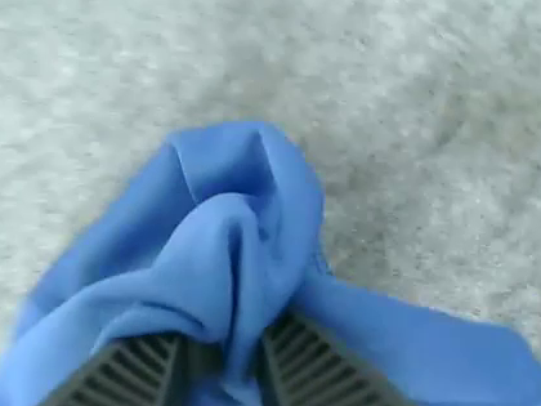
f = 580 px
### Checking: how far is the point at (28,201) from my camera right now?
Around 26.6 centimetres

### Checking: how far is the point at (104,32) from my camera right now?
Around 27.8 centimetres

### Checking: how far is the point at (393,74) from my camera right now?
Around 25.8 centimetres

### Checking: how far is the point at (430,38) from my camera right now?
Around 26.0 centimetres

### Checking: how far is the point at (403,17) from my camera right now?
Around 26.3 centimetres

